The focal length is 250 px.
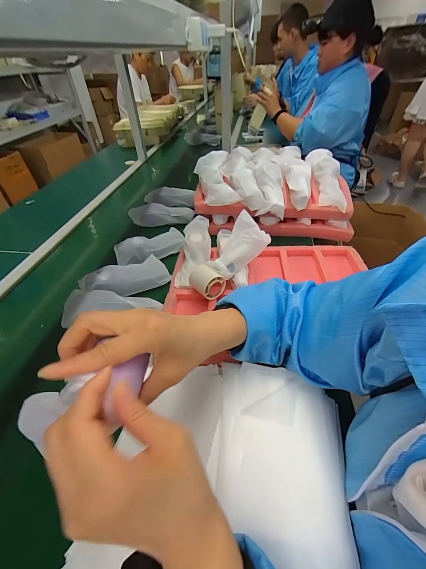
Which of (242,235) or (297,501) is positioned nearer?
(297,501)

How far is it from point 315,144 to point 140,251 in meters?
0.968

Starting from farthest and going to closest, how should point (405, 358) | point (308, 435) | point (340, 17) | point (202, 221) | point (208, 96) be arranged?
point (208, 96) → point (340, 17) → point (202, 221) → point (308, 435) → point (405, 358)

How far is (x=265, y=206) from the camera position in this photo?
0.625 metres

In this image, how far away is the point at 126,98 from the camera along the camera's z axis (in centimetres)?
113.1

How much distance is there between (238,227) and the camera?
1.731 ft

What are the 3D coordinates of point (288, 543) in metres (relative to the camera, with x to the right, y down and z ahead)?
(0.074, 0.256, 0.227)

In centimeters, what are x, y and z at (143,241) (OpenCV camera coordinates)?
(-17.4, -10.5, 62.5)

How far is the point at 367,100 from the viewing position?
1.082 meters

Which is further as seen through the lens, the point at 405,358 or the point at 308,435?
the point at 308,435

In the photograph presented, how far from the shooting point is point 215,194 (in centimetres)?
63.4

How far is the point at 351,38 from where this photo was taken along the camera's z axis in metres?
0.974

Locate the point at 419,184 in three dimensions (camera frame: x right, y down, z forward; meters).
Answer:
(1.675, -0.803, 2.049)

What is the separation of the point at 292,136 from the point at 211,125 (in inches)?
20.34

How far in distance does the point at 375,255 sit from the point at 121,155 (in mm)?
1442

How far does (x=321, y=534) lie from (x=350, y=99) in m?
1.369

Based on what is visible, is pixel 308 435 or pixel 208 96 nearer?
pixel 308 435

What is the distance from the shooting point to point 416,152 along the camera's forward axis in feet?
7.060

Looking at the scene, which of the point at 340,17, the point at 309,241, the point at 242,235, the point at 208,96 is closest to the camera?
the point at 242,235

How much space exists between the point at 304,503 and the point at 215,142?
1538mm

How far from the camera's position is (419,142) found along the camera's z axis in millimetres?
2106

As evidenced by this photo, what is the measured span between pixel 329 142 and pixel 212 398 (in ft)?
3.982

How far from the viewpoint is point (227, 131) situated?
1395mm
